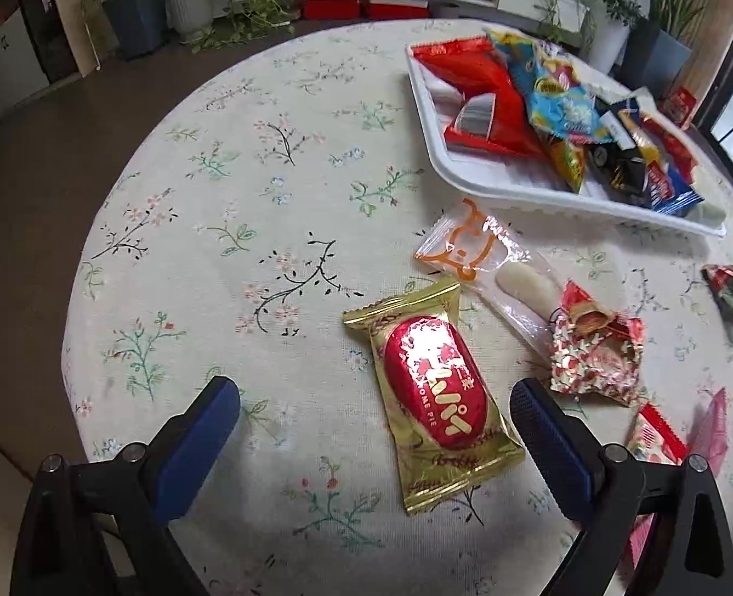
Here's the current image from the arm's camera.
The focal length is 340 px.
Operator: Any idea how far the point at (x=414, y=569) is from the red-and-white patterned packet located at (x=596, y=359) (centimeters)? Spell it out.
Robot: Twelve centimetres.
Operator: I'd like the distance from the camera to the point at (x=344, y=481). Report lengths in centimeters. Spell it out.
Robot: Twelve centimetres.
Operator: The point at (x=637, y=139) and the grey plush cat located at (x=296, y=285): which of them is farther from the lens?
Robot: Not found.
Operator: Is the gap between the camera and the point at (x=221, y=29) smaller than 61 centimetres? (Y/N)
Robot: N.
